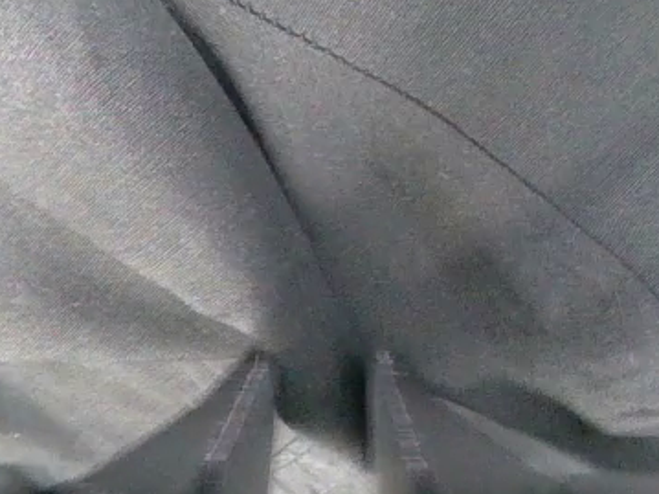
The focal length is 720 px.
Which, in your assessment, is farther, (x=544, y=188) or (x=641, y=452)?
(x=641, y=452)

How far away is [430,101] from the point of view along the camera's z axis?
0.12 m

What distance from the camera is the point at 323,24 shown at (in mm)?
120

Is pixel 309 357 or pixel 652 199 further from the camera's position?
pixel 309 357

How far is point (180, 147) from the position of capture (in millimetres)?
135

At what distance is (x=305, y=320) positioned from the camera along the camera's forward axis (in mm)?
150

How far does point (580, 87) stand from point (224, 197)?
2.60 inches

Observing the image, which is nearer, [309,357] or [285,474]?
[309,357]

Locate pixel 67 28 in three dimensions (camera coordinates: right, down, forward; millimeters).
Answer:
(-47, -39, 131)

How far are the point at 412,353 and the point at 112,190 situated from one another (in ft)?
0.23

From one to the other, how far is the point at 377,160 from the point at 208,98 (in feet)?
0.11

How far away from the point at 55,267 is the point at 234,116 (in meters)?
0.06

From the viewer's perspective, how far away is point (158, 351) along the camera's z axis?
17.1 centimetres

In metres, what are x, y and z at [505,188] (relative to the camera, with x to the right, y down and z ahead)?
(0.031, -0.010, 0.129)

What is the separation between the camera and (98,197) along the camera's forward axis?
14.7 centimetres

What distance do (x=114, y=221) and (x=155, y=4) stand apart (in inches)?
1.79

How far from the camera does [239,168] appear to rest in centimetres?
13.6

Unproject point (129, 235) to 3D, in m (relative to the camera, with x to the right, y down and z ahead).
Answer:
(-0.042, -0.002, 0.150)

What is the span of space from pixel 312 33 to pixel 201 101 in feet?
0.08

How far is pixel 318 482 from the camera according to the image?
18.3 cm

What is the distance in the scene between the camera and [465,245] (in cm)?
13.7

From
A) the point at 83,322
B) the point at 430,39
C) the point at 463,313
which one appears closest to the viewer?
the point at 430,39

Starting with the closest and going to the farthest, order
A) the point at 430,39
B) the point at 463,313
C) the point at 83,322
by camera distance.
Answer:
the point at 430,39, the point at 463,313, the point at 83,322
